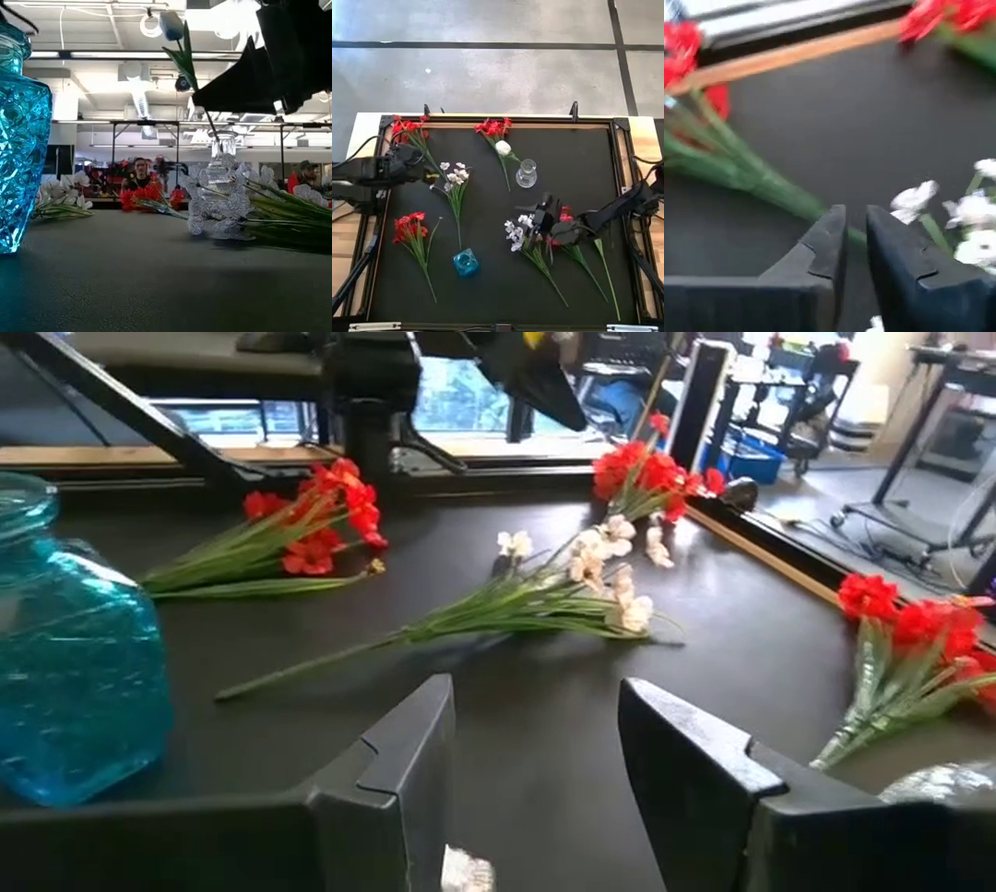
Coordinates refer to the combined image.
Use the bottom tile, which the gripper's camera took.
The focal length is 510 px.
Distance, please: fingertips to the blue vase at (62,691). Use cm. 17.9 cm.
